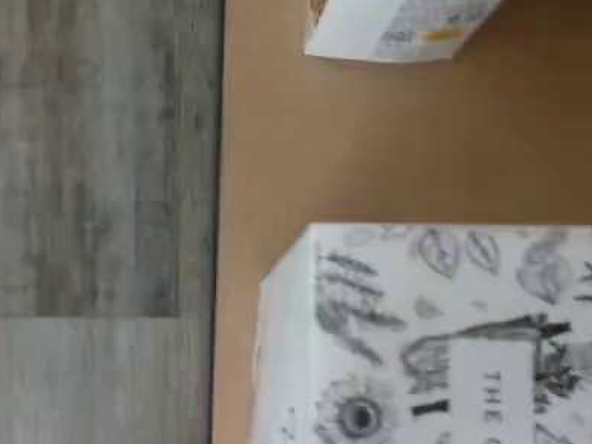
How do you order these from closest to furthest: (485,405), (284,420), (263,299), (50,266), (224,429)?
(485,405) → (284,420) → (263,299) → (224,429) → (50,266)

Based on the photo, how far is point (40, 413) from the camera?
0.401 m

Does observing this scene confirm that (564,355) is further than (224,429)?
No

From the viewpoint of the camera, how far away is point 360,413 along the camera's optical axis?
0.161m

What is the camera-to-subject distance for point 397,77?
0.361 meters

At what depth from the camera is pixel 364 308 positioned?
165 mm

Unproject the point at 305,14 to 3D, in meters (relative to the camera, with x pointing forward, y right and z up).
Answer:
(0.361, 0.004, 0.081)

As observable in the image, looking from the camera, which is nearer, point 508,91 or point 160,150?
point 508,91

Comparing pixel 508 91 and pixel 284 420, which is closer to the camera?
pixel 284 420

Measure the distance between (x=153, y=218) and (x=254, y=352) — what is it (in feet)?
0.399

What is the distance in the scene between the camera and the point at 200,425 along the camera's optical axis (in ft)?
1.340

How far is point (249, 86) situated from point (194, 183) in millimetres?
81

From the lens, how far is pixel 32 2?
16.77 inches

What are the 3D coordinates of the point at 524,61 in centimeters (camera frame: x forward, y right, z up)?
(36.7, 8.9, 6.3)

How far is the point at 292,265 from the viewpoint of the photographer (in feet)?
0.679

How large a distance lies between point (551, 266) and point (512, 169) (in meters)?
0.199

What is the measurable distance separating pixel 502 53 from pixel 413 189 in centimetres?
6.5

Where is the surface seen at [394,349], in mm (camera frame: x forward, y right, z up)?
(163, 18, -23)

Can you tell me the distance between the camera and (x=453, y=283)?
16.6cm

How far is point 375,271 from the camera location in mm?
166

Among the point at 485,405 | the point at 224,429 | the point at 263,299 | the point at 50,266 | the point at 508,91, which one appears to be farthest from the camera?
the point at 50,266

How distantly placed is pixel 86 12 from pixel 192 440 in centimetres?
20.5

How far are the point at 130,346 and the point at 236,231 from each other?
96 millimetres
